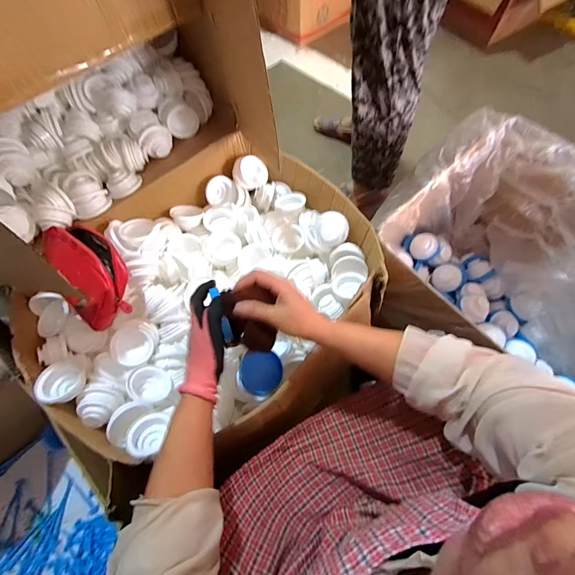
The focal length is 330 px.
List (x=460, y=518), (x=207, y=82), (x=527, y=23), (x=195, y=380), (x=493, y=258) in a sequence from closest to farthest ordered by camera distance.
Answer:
(x=460, y=518)
(x=195, y=380)
(x=207, y=82)
(x=493, y=258)
(x=527, y=23)

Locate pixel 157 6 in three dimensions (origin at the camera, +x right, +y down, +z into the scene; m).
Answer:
(-0.214, -0.464, 0.542)

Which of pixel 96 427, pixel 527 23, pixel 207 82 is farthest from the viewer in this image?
pixel 527 23

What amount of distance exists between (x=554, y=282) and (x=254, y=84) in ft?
2.550

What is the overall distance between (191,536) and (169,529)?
0.085 ft

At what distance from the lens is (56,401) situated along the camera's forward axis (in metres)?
0.531

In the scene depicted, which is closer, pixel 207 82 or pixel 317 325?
pixel 317 325

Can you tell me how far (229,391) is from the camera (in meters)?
0.590

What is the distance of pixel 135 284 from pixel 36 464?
53.2 cm

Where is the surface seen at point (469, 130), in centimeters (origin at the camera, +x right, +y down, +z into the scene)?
(41.9, -36.2, 76.0)

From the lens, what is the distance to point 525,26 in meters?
1.393

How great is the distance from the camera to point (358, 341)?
421mm

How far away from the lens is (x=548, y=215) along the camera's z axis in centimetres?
76.8

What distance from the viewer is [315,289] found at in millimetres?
708

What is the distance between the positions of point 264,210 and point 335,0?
1256mm

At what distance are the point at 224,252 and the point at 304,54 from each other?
1232 millimetres

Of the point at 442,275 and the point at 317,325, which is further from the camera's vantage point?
the point at 442,275

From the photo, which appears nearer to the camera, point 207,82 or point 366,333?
point 366,333

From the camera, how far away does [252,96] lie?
1.916 feet

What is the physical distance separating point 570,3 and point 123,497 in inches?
95.16

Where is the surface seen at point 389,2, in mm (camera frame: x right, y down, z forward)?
(189, -526, 608)

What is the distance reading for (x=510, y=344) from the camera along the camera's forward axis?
0.790m

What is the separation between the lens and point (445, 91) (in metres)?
1.295
